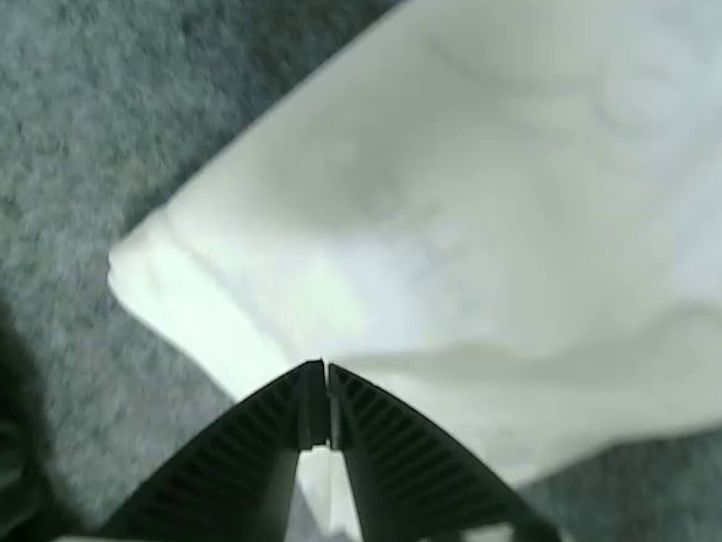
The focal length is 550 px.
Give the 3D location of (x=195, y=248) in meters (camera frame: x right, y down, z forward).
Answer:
(-0.048, -0.006, 0.160)

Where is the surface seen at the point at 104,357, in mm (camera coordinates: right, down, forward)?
(-79, 27, 171)

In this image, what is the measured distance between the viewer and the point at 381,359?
17.2 cm

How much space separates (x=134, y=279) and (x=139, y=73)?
5.7cm

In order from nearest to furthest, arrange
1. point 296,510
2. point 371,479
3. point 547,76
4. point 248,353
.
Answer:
point 371,479 < point 547,76 < point 248,353 < point 296,510

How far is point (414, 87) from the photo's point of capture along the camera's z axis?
146 mm

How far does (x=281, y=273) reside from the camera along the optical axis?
16.3 centimetres

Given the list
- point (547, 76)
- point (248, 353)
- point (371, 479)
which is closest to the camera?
point (371, 479)

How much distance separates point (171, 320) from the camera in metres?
0.17

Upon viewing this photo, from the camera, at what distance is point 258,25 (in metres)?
0.14

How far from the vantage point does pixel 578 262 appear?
0.533ft

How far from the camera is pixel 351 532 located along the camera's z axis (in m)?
0.20

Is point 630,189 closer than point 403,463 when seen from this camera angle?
No

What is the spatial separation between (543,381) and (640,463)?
0.05 m

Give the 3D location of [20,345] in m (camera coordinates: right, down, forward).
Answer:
(-0.104, 0.023, 0.169)

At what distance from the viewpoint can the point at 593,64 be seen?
14.4cm

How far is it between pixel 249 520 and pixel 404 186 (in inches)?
3.87

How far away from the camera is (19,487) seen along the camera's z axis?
0.532ft

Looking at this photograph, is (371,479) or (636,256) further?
(636,256)

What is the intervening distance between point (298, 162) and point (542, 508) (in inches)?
5.65

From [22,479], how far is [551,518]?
0.566 feet
